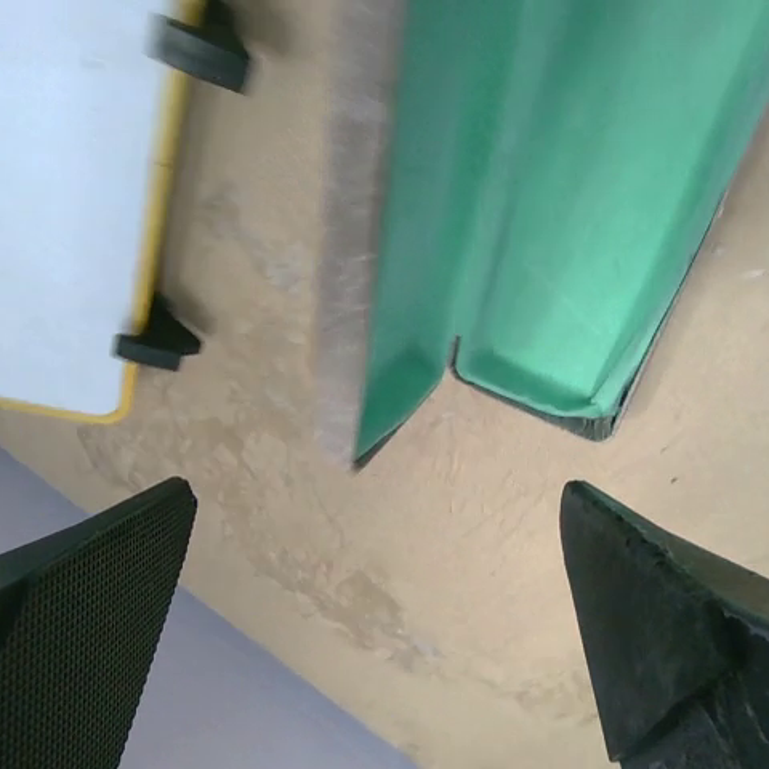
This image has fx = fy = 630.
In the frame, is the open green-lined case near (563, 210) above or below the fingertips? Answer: In the frame, the open green-lined case near (563, 210) is above the fingertips.
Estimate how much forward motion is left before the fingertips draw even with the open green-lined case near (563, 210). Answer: 9.7 centimetres forward.
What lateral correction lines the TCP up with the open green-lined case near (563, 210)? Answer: Looks like 5.8 centimetres to the right.
